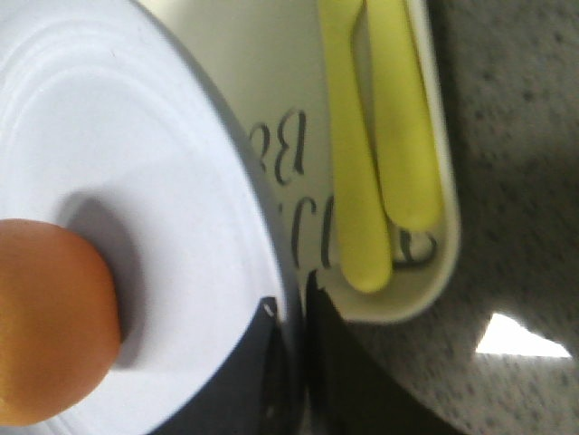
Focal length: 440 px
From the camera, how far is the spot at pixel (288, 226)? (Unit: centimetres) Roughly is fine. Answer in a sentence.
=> The distance from the camera to the spot at pixel (288, 226) is 20 cm.
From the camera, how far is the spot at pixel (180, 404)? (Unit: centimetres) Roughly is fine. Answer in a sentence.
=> The distance from the camera to the spot at pixel (180, 404) is 15 cm.
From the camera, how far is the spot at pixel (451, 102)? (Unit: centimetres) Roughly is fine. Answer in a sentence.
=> The distance from the camera to the spot at pixel (451, 102) is 15 cm.
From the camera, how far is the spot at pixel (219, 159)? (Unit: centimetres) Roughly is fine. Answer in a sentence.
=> The distance from the camera to the spot at pixel (219, 159) is 13 cm.
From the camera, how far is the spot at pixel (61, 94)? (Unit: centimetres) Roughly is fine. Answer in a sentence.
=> The distance from the camera to the spot at pixel (61, 94) is 16 cm.
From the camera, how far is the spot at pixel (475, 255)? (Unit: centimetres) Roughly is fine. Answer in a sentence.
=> The distance from the camera to the spot at pixel (475, 255) is 15 cm.
